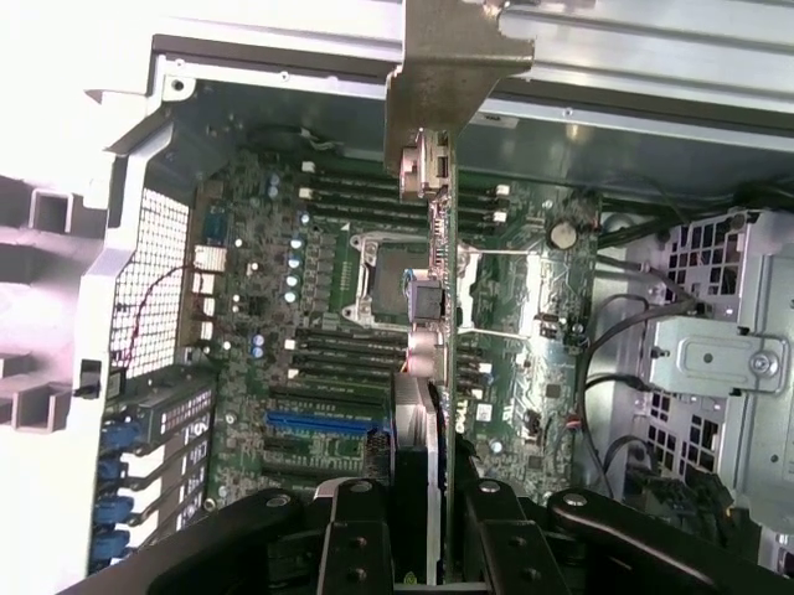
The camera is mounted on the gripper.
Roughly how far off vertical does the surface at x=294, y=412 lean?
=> 89 deg
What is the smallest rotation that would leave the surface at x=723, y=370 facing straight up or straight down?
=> 3 deg
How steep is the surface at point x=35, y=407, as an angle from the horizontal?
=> 56 deg
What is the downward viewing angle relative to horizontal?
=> 89 deg
